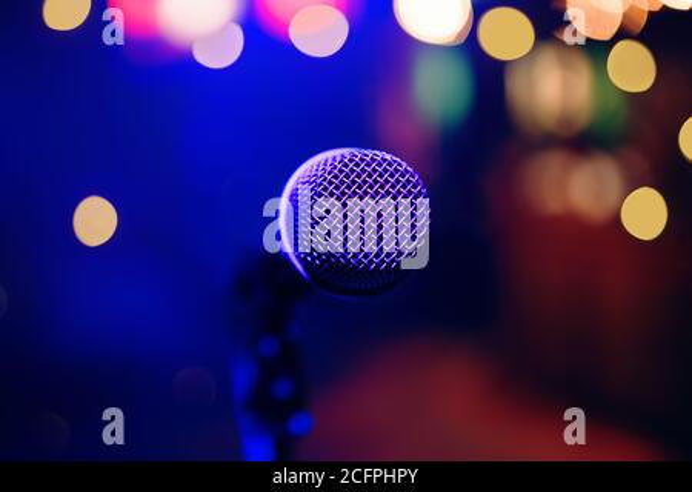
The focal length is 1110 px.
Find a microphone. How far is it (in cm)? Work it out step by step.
Position in the image: (355, 220)
Edge pixels: (279, 212), (428, 228)
Span in the image = √((428 - 279)² + (228 - 212)²) = 150 px
Real span ≈ 5.1 cm
Depth = focal length · real span / span in the image = 1110 · 5.1 / 150 = 37.7 cm
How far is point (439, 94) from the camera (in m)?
0.525
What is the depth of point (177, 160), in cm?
51.4
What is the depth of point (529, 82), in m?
0.529
